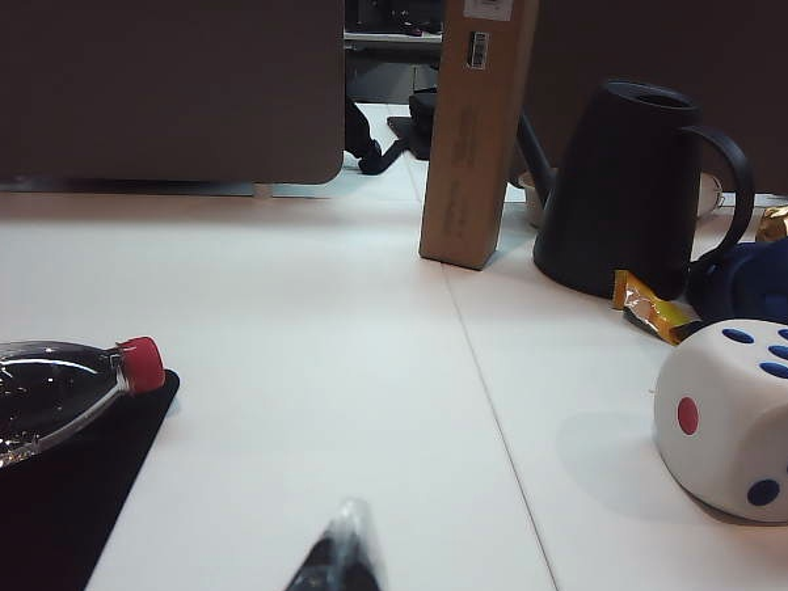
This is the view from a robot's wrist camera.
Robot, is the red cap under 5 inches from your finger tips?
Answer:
No.
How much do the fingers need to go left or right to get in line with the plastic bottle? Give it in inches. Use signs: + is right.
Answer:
-7.2
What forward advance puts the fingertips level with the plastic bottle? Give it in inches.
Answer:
7.0
